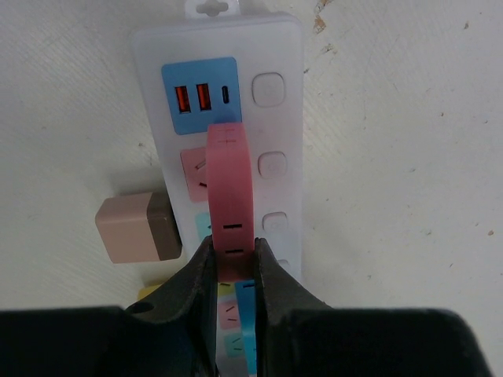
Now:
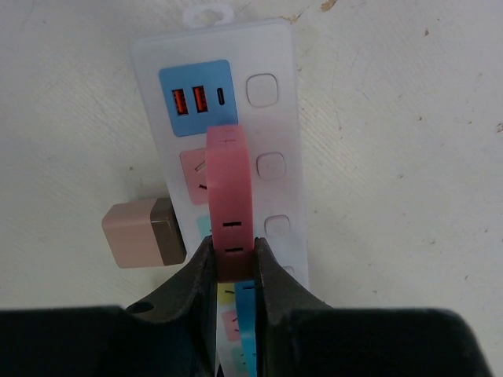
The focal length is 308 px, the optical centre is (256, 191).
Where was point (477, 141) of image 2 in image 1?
[488, 141]
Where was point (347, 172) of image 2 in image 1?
[364, 163]
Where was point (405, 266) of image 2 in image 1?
[401, 254]
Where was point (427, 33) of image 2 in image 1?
[466, 26]
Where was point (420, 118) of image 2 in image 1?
[441, 115]
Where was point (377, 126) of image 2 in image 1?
[400, 118]
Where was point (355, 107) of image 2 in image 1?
[383, 97]
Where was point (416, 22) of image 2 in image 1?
[459, 12]
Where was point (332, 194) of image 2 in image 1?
[345, 184]
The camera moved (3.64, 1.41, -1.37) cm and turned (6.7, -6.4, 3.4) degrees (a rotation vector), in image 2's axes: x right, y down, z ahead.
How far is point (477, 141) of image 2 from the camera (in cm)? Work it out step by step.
In image 1: (488, 141)
Lens distortion: small
Without the rotation = (488, 141) rotated by (-6.7, 6.4, -3.4) degrees = (540, 159)
Disparity in x = 540 - 477 = 63 px
Pixels from centre = 540 - 256 = 284 px
Depth = (focal length * move right - pixels from centre * move ahead) / disparity = (308 * 3.64 - 284 * (-1.37)) / 63 = (1121.12 - (-389.08)) / 63 = 1510.2 / 63 = 24.0 cm
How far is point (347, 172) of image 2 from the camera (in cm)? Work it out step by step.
In image 1: (364, 163)
Lens distortion: small
Without the rotation = (364, 163) rotated by (-6.7, 6.4, -3.4) degrees = (403, 191)
Disparity in x = 403 - 347 = 56 px
Pixels from centre = 403 - 256 = 147 px
Depth = (focal length * move right - pixels from centre * move ahead) / disparity = (308 * 3.64 - 147 * (-1.37)) / 56 = (1121.12 - (-201.39)) / 56 = 1322.51 / 56 = 23.6 cm
